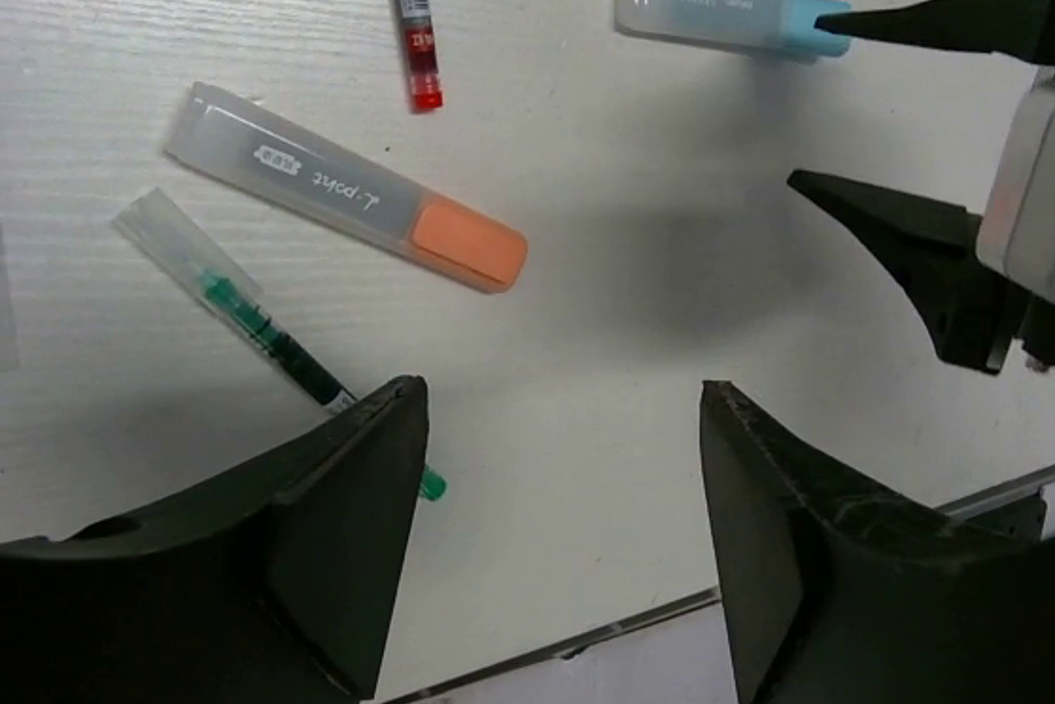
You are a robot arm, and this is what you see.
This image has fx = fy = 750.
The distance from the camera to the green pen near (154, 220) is 21 cm.
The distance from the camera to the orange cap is 25 cm.
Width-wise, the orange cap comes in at 2 cm.
